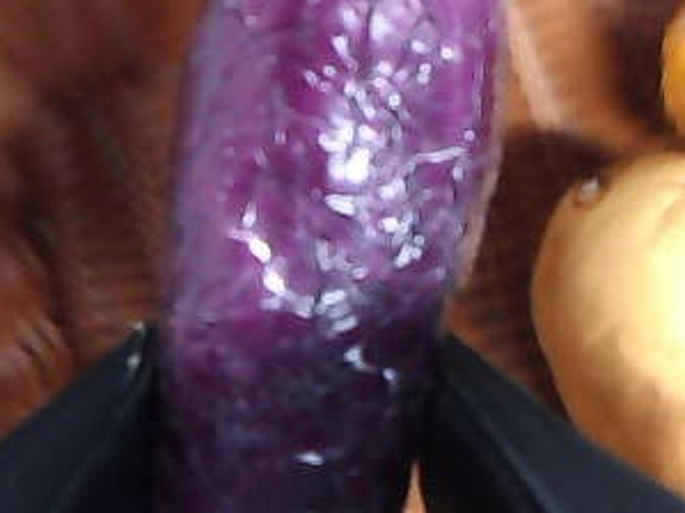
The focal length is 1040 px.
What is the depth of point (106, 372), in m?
0.11
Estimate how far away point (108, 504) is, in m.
0.10
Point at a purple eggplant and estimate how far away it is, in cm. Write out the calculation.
Position in the image: (340, 145)
Endpoints: (167, 276), (443, 305)
Size in pixels = sqrt((443 - 167)^2 + (305 - 276)^2) = 278 px
Real size: about 2.9 cm
Distance from the camera = focal length * real size / size in pixels = 1040 * 2.9 / 278 = 10.8 cm
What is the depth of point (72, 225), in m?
0.23
